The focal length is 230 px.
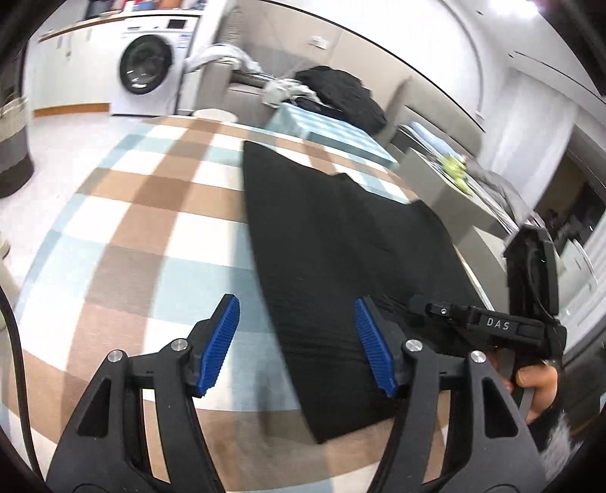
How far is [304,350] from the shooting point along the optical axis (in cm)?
17.2

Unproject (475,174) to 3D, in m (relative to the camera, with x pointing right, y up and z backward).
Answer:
(2.287, 0.816, -2.192)

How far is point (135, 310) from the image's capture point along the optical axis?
0.14 meters

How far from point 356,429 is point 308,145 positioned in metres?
0.60

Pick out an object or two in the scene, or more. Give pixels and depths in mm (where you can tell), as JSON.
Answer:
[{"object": "checked tablecloth", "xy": [131, 212], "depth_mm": 203}, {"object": "black garment", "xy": [341, 246]}]

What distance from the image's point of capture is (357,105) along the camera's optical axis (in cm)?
154.2

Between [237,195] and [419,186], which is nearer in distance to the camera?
[237,195]

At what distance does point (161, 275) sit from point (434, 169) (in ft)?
3.36

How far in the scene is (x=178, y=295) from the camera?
167 mm

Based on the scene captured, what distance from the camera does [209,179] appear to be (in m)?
0.29

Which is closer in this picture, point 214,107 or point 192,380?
point 192,380

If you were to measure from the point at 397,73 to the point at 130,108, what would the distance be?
111.54 inches

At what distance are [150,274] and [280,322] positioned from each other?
11.7 centimetres

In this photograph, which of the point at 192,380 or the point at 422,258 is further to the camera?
the point at 422,258

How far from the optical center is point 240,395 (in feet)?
0.43

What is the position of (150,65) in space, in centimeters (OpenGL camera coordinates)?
(-112.5, 136.9, -117.9)

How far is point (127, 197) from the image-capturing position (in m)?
0.21

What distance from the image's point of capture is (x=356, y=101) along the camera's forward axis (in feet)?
5.05
